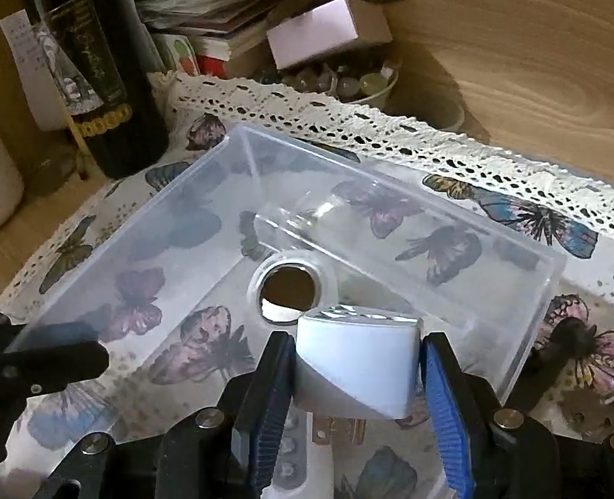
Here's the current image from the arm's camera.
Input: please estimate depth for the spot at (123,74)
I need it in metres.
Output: Around 0.266 m.
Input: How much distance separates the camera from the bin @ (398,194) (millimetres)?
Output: Its depth is about 154 mm.
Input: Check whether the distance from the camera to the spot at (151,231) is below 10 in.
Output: yes
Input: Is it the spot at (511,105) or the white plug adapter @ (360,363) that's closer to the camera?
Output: That's the white plug adapter @ (360,363).
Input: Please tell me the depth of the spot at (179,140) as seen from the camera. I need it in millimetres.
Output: Depth: 329 mm.
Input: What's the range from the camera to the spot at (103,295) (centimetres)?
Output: It's about 16.4 cm away.
